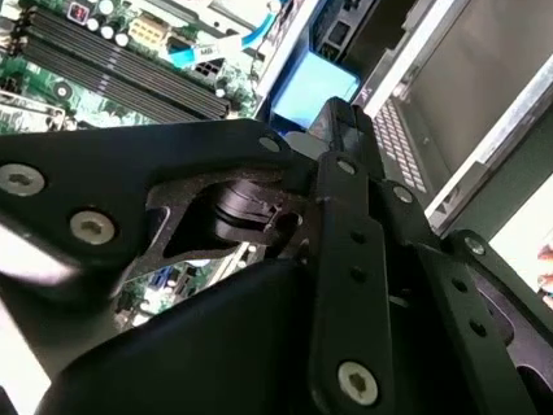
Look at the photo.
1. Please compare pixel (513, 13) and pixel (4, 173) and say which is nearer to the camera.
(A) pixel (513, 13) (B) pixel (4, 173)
B
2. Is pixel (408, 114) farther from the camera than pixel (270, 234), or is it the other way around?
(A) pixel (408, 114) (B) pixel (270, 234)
A
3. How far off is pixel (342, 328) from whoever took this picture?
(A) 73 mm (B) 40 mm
A
